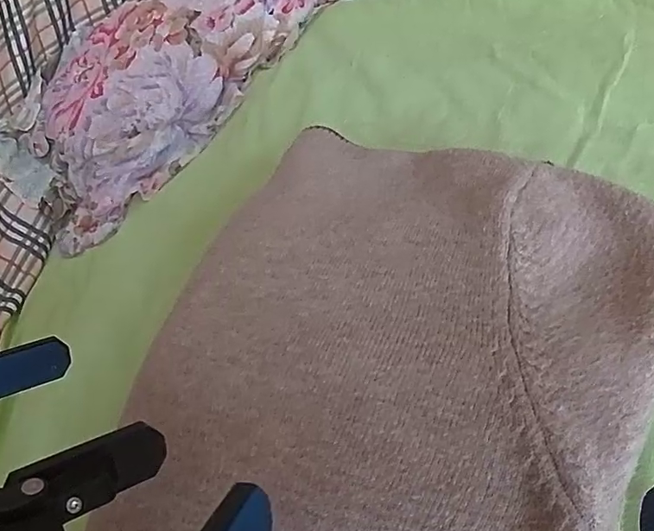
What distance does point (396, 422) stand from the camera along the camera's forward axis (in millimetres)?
169

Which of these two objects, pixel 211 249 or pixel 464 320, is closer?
pixel 464 320

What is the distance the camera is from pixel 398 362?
0.603 feet

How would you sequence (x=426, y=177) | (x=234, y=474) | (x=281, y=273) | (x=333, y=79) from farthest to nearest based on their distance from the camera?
(x=333, y=79) > (x=426, y=177) > (x=281, y=273) > (x=234, y=474)

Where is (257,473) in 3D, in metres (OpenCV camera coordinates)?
(-0.027, 0.072, 0.179)

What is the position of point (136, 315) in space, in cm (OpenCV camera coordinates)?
(-15.1, 3.4, 40.0)

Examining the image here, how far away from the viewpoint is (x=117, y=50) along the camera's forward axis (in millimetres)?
583

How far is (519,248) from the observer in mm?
201

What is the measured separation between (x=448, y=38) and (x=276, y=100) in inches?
7.27

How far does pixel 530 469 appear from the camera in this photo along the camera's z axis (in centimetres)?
14.1

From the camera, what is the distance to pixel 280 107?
52.0 cm

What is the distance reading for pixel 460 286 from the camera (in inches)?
7.81

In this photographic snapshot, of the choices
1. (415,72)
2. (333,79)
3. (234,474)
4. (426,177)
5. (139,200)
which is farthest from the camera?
(139,200)

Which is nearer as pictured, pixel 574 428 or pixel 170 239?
pixel 574 428

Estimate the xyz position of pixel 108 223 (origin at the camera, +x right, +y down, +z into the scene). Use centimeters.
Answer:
(-24.0, -5.2, 54.7)

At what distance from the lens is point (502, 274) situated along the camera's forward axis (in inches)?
7.70

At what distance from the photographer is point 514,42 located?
38.9 cm

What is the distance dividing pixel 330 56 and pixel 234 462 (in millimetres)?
450

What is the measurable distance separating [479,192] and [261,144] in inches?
11.99

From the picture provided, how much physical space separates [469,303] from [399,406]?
48 millimetres

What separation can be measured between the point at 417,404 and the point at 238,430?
7.0cm

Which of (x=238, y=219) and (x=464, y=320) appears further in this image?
(x=238, y=219)

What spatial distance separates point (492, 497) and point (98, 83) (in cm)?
61.6
